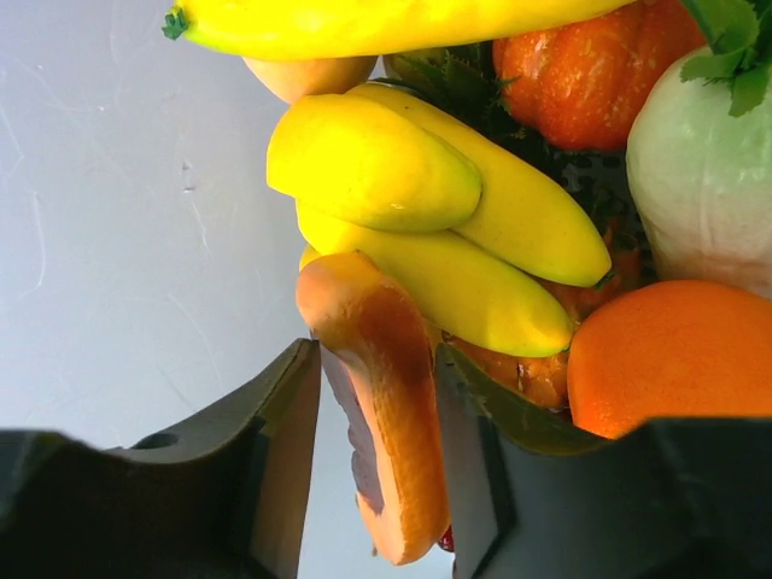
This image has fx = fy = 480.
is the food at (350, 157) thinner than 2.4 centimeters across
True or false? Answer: false
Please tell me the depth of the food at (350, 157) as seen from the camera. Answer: Close to 16.9 centimeters.
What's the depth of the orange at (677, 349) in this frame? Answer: It's 13.0 centimeters away.
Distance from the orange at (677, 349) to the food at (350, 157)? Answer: 12.0 centimeters or so.
